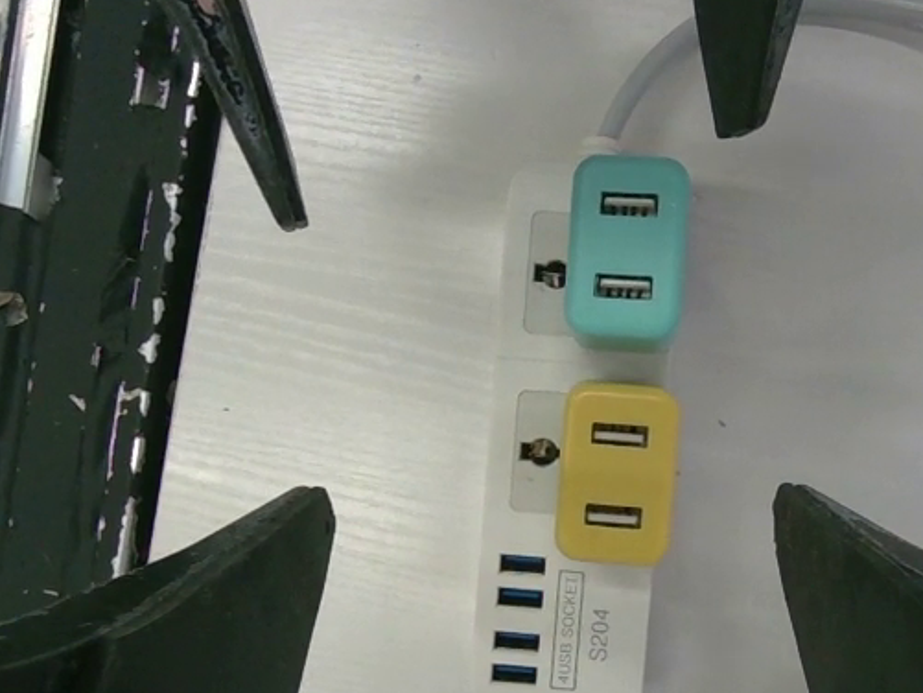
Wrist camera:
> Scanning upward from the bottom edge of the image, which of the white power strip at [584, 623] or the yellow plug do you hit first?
the white power strip
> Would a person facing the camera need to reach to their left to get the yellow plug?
yes
